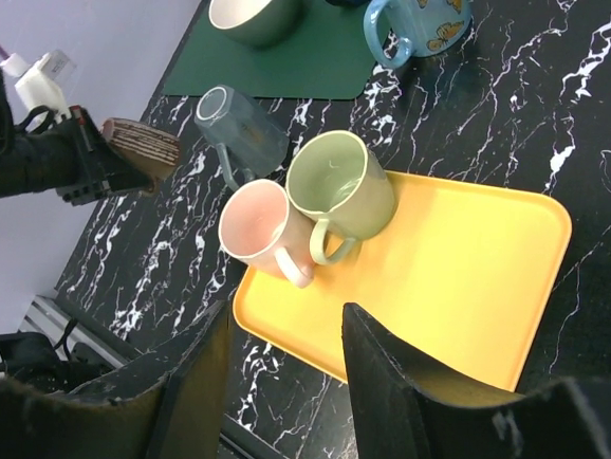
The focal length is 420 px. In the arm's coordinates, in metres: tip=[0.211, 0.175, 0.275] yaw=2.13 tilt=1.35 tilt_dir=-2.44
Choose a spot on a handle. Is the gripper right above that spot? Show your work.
Handle: at (405, 50)
Going straight down, the gripper lands at: (454, 391)
Offset right in the picture ≈ 0.015 m, ignoring height (the point only appears left of the landing spot because of the viewpoint)
Offset up in the picture ≈ 0.371 m
Picture right, in the arm's axes = (cos(yaw), sin(yaw)) = (cos(2.13), sin(2.13)) = (-0.531, 0.848)
Picture up, in the arm's axes = (-sin(yaw), cos(yaw)) = (-0.848, -0.531)
Move = offset right * picture right + offset up * picture up = 0.015 * (-0.531, 0.848) + 0.371 * (-0.848, -0.531) = (-0.323, -0.184) m
Goal = tip + move = (0.211, 0.175) + (-0.323, -0.184) = (-0.112, -0.009) m
Distance to move = sqrt((-0.323)^2 + (-0.184)^2) = 0.372 m
Lined up (within 0.02 m)? 0.372 >= 0.02, so no
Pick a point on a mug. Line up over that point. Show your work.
Mug: at (339, 185)
Going straight down, the gripper lands at: (454, 391)
Offset right in the picture ≈ -0.078 m
Offset up in the picture ≈ 0.219 m
Picture right, in the arm's axes = (cos(yaw), sin(yaw)) = (cos(2.13), sin(2.13)) = (-0.531, 0.848)
Picture up, in the arm's axes = (-sin(yaw), cos(yaw)) = (-0.848, -0.531)
Move = offset right * picture right + offset up * picture up = -0.078 * (-0.531, 0.848) + 0.219 * (-0.848, -0.531) = (-0.144, -0.182) m
Goal = tip + move = (0.211, 0.175) + (-0.144, -0.182) = (0.067, -0.007) m
Distance to move = sqrt((-0.144)^2 + (-0.182)^2) = 0.232 m
Lined up before moving (within 0.02 m)? 0.232 >= 0.02, so no
